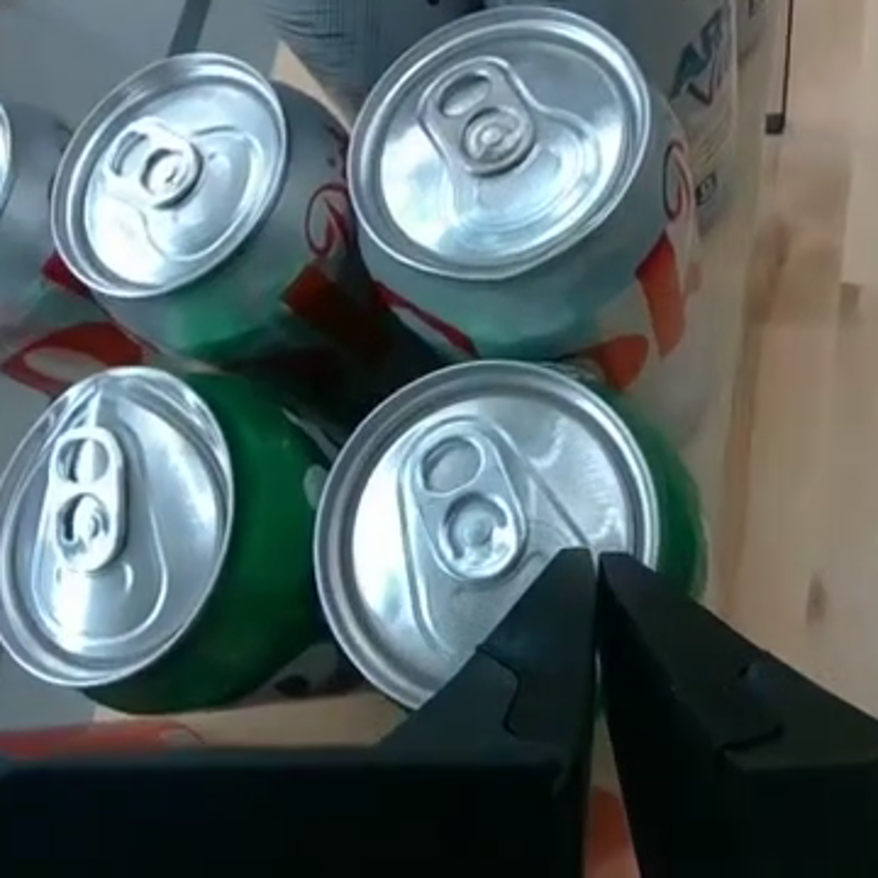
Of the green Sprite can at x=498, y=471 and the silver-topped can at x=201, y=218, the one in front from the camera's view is the green Sprite can.
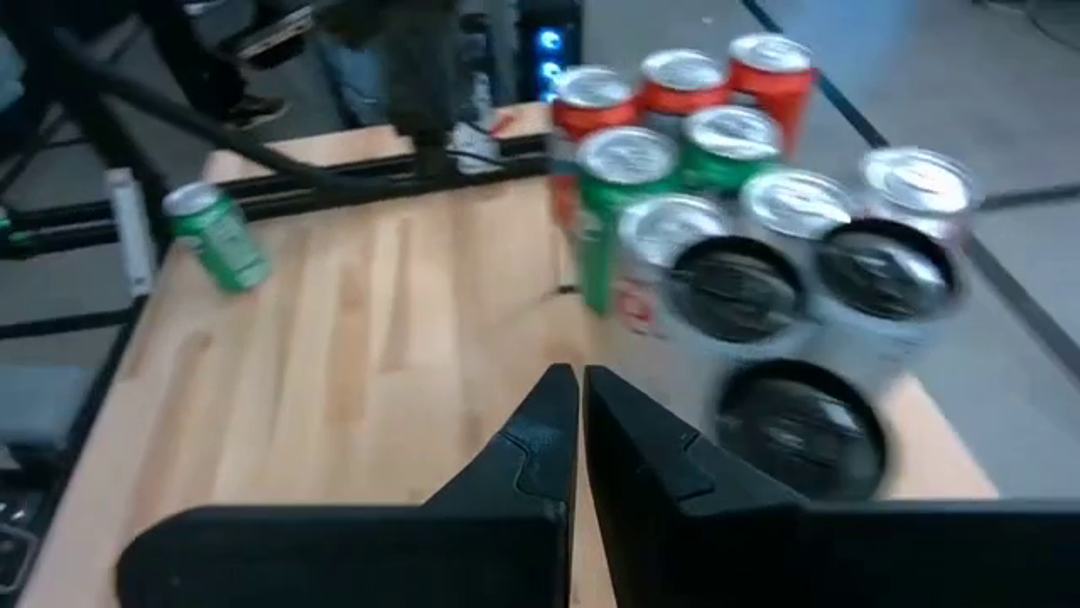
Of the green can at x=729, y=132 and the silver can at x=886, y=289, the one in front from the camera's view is the silver can.
